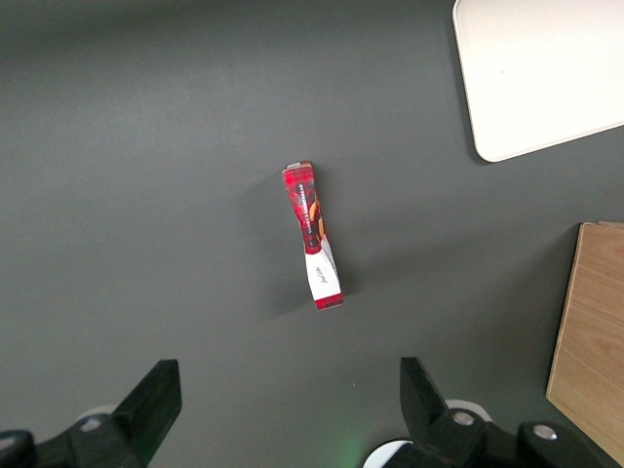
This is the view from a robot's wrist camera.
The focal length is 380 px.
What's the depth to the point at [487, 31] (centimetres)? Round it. 58
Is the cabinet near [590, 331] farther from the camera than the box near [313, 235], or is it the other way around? cabinet
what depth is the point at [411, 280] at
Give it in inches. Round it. 26
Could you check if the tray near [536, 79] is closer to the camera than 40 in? Yes.
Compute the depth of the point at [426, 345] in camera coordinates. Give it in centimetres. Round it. 71
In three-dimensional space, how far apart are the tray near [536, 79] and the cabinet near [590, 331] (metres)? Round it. 0.44
